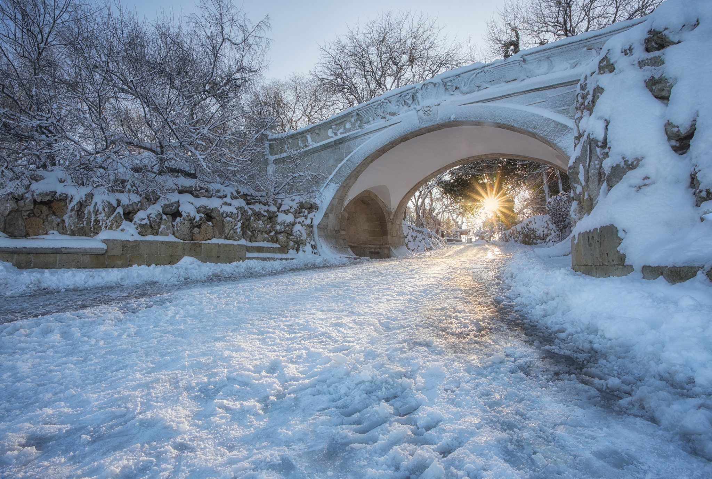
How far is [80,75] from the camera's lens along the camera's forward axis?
5461mm

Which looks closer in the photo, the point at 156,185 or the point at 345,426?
the point at 345,426

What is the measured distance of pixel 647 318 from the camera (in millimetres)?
1783

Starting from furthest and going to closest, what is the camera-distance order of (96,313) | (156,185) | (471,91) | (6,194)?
(471,91) > (156,185) > (6,194) > (96,313)

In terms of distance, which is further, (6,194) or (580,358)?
(6,194)

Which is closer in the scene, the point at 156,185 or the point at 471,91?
the point at 156,185

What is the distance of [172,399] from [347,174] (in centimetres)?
789

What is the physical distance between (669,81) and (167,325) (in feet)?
14.3

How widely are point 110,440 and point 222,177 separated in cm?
692

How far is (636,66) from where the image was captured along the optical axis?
279 centimetres

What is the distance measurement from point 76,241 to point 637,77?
7.18 meters

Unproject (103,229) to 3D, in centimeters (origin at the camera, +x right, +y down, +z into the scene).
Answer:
(-412, -16, 523)

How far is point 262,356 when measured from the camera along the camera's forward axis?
1.80 meters

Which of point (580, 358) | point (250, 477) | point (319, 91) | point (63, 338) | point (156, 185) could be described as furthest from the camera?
point (319, 91)

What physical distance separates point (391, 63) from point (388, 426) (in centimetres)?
1755

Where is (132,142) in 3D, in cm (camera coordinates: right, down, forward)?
(-404, -175, 580)

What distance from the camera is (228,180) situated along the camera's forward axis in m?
7.40

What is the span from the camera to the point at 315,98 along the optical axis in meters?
17.9

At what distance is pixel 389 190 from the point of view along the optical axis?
10695 millimetres

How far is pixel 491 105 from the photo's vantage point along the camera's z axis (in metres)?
6.61

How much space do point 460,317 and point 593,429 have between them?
1.37m

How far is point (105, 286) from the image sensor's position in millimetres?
4273

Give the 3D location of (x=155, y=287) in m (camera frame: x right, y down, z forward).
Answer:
(-2.61, 0.63, 4.18)
